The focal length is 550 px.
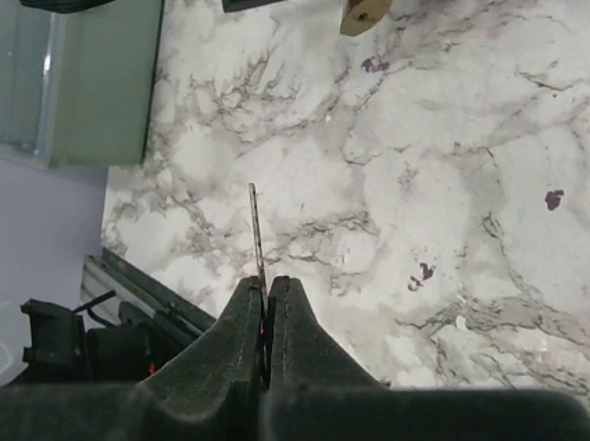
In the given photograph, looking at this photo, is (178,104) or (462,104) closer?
(462,104)

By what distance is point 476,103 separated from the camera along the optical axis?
27.2 cm

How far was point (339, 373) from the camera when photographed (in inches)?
3.18

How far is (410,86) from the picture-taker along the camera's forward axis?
0.310 m

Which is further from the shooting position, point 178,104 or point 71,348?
point 178,104

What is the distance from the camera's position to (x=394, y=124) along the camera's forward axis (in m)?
0.318

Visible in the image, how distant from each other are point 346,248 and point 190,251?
22.9 centimetres

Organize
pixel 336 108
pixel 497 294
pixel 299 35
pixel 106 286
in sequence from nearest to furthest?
pixel 497 294 → pixel 336 108 → pixel 299 35 → pixel 106 286

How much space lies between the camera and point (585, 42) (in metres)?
0.229

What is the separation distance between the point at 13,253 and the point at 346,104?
0.612 metres

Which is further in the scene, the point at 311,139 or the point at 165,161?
the point at 165,161

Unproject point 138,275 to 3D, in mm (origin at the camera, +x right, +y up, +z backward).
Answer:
(-185, -65, -643)

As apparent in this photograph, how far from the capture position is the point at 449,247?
281 millimetres

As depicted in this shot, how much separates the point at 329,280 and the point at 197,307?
0.198 meters

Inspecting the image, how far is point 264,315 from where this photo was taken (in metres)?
0.112

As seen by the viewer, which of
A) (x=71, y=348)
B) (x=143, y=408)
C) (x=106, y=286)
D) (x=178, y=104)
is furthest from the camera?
(x=106, y=286)

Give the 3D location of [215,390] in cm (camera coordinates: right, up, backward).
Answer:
(-1.1, -2.3, -7.5)

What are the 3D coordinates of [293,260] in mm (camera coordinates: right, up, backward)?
(-1, -28, -392)

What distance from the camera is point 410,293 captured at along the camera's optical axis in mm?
301

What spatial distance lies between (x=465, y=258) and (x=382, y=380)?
92 mm

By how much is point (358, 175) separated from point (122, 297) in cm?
44.2

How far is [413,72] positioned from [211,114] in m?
0.250

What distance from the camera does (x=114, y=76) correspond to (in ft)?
1.972
